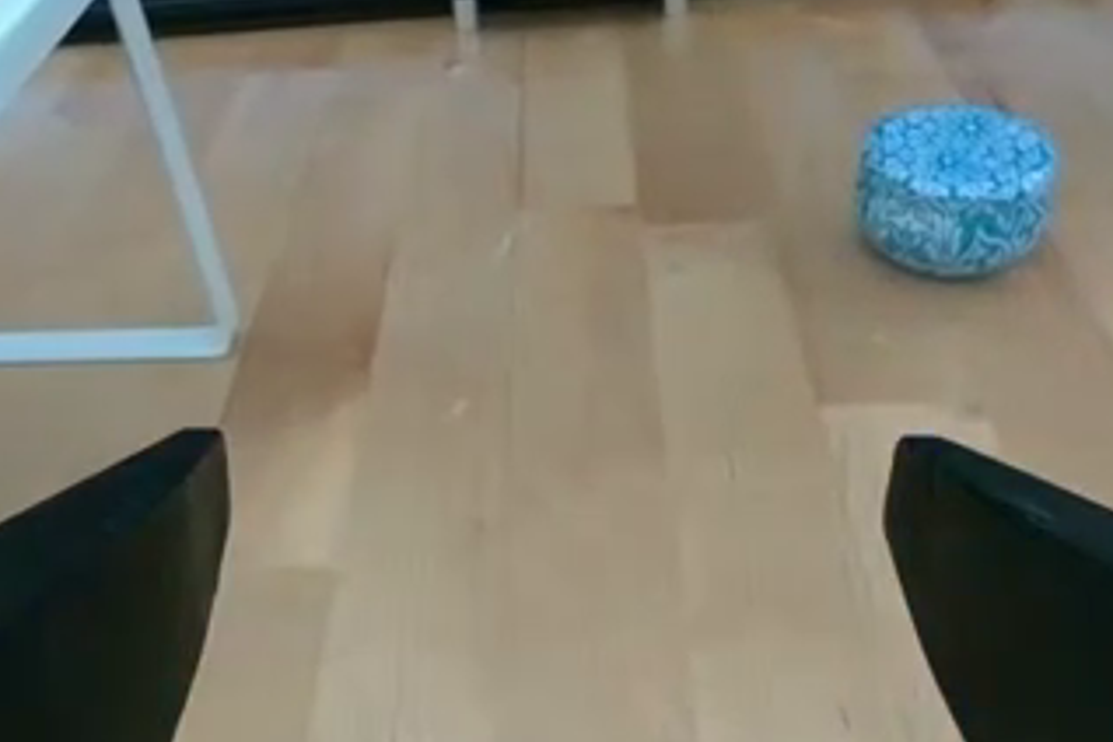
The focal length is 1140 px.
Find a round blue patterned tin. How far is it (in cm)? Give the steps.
Pixel: (953, 166)
Opposite edges: (862, 175), (1048, 206)
Size in the image = sqrt((1048 - 862)^2 + (206 - 175)^2) = 189 px
True size: about 5.9 cm
Depth = focal length * true size / size in the image = 1140 * 5.9 / 189 = 35.6 cm
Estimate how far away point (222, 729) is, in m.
0.28
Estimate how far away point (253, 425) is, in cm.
36.7
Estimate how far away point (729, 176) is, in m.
0.45
